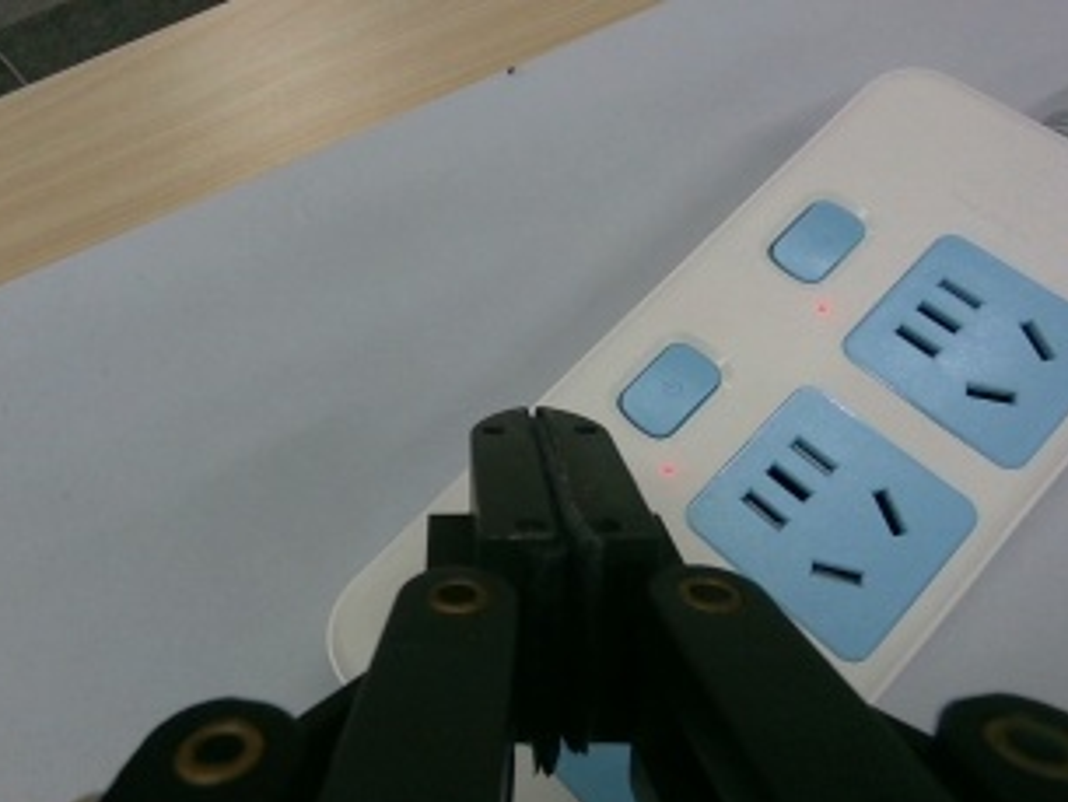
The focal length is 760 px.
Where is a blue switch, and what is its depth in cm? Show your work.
Position in the image: (670, 386)
Edges: (634, 424), (704, 355)
Size in pixels = √((704 - 634)² + (424 - 355)²) = 98 px
Physical size ≈ 1.8 cm
Depth = focal length · physical size / size in pixels = 760 · 1.8 / 98 = 14.0 cm
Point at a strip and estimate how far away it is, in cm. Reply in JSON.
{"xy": [940, 225], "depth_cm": 13.9}
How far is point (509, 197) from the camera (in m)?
0.189
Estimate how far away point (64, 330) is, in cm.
18.8
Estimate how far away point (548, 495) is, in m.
0.086
